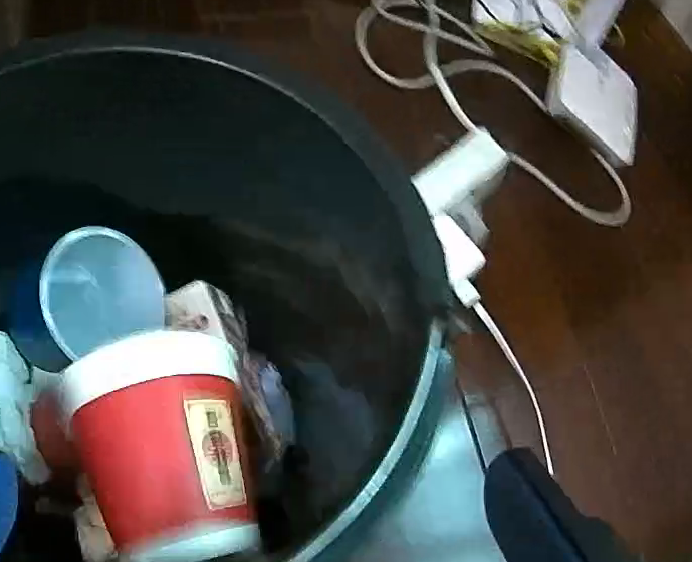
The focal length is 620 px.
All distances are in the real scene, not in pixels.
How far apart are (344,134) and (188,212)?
0.13 metres

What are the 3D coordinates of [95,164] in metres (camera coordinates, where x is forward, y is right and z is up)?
(0.290, -0.125, 0.060)

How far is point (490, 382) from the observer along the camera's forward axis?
47.7 cm

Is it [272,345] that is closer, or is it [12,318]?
[12,318]

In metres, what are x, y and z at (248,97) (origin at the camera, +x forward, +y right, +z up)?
(0.253, -0.040, 0.078)

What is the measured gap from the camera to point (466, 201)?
0.48 metres

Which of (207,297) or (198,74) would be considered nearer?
(198,74)

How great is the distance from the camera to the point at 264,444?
0.34 m

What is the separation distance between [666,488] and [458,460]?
0.21 meters

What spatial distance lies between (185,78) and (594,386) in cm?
41.5

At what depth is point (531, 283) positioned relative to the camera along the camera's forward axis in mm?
528

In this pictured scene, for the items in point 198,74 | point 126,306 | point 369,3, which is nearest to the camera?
point 198,74

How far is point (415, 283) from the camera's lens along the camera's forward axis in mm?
216

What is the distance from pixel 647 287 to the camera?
1.838ft

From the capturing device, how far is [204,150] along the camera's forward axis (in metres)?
0.29

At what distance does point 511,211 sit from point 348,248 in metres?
0.34

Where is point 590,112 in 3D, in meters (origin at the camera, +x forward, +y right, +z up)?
(0.600, 0.262, 0.174)

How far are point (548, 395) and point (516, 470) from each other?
41.0 centimetres

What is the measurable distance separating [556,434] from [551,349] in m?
0.07

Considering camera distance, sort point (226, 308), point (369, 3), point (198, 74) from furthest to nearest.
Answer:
point (369, 3) → point (226, 308) → point (198, 74)

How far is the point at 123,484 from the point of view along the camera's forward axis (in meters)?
0.19

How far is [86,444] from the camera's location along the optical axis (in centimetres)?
19.8
